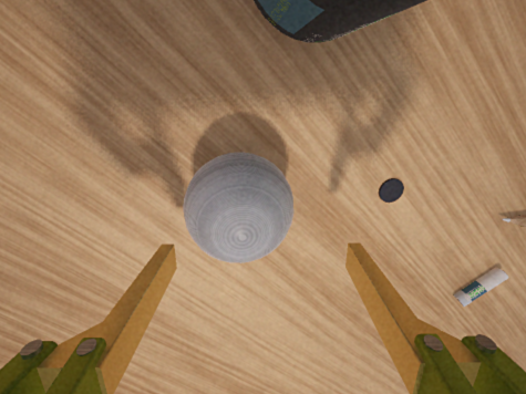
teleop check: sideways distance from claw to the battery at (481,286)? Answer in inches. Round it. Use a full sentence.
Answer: Measured sideways from the fingers, the position of the battery at (481,286) is 7 in right.
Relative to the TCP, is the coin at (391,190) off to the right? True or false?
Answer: True
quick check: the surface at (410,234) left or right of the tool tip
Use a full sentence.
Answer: To center on the surface at (410,234), the arm must translate right.
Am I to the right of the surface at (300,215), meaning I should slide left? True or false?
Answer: False
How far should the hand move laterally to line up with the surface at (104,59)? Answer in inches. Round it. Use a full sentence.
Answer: The side-to-side move that centers the gripper on the surface at (104,59) is 3 in left.
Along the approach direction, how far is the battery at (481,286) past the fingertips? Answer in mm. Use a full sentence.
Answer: The fingertips would draw level with the battery at (481,286) after a forward move of 64 mm.
